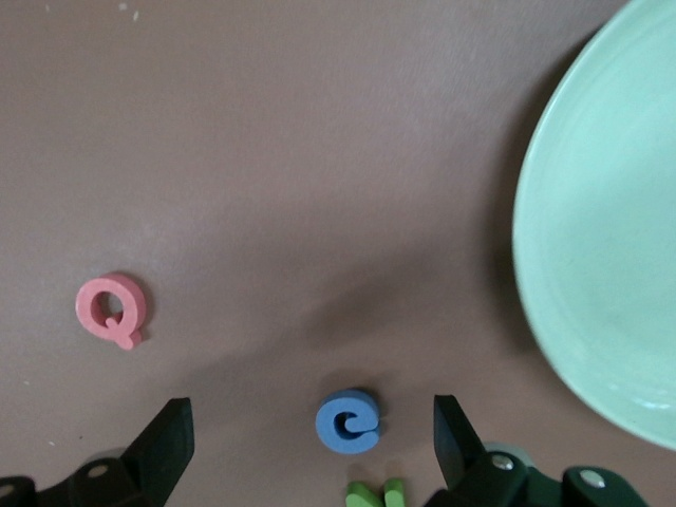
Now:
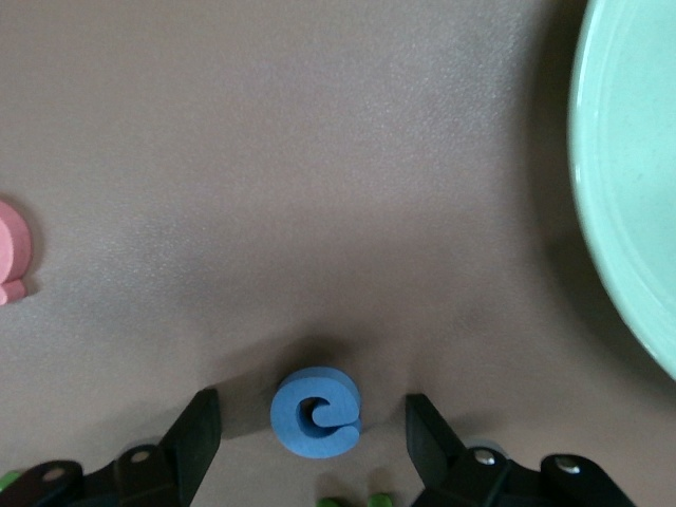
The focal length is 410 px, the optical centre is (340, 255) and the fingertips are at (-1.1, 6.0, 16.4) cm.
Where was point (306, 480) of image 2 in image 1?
[341, 468]
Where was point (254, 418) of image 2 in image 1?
[303, 426]
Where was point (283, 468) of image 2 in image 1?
[324, 460]
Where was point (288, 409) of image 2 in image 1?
[328, 420]
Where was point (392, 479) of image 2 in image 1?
[402, 468]
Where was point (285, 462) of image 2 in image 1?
[326, 456]
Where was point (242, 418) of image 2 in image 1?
[294, 426]
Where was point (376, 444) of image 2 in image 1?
[391, 442]
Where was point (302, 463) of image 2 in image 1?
[338, 457]
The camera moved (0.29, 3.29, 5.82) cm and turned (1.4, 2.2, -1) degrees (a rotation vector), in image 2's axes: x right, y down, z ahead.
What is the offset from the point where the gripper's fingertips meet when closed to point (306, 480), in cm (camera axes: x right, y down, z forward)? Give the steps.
Match in image 1: (341, 468)
Lens distortion: small
With the camera's turn undone = (341, 468) rotated by (-1.4, -2.2, 1) degrees = (321, 481)
Shift in x = 321 − 306 = 15 px
Pixels from centre = 321 − 340 = -19 px
Depth = (focal length × move right − pixels from centre × move ahead) / shift = (410 × 0.29 − (-19) × 5.82) / 15 = (118.9 − (-110.58)) / 15 = 229.48 / 15 = 15.3 cm
Right of the camera = (x − centre x) × depth / focal length = (306 − 340) × 15.3 / 410 = -1.3 cm
Down from the camera = (y − centre y) × depth / focal length = (480 − 255) × 15.3 / 410 = 8.4 cm
Offset = (right, down, depth) − fingertips = (-1.3, 8.4, 15.3) − (-1.1, 6.0, 16.4) = (-0.2, 2.4, -1.1) cm
If I closed now, would that point be between the fingertips? no
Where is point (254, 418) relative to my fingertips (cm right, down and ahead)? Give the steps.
Match in image 1: (303, 426)
Lens distortion: small
With the camera's turn undone = (303, 426) rotated by (-1.4, -2.2, 1) degrees = (283, 438)
Shift in x = 283 − 254 = 29 px
Pixels from centre = 283 − 340 = -57 px
Depth = (focal length × move right − pixels from centre × move ahead) / shift = (410 × 0.29 − (-57) × 5.82) / 29 = (118.9 − (-331.74)) / 29 = 450.64 / 29 = 15.5 cm
Right of the camera = (x − centre x) × depth / focal length = (254 − 340) × 15.5 / 410 = -3.3 cm
Down from the camera = (y − centre y) × depth / focal length = (418 − 255) × 15.5 / 410 = 6.2 cm
Offset = (right, down, depth) − fingertips = (-3.3, 6.2, 15.5) − (-1.1, 6.0, 16.4) = (-2.2, 0.2, -0.9) cm
If I closed now, would that point be between the fingertips? maybe
